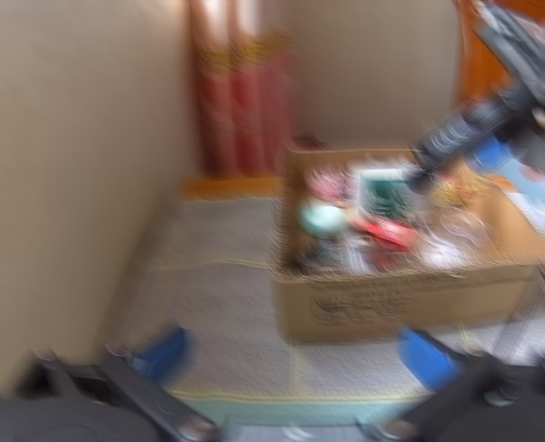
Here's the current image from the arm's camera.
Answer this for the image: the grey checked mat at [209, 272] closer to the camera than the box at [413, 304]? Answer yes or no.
No.
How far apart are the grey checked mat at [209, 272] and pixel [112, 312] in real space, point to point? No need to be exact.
0.12 m.
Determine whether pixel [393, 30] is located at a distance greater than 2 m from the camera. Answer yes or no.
No.
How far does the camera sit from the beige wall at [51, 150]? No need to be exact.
0.24 m.
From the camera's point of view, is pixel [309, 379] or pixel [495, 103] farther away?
Pixel [309, 379].
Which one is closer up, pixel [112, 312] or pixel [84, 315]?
Pixel [84, 315].
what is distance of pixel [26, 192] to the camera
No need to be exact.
0.21 m.
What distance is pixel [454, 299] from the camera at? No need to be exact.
0.24 m.
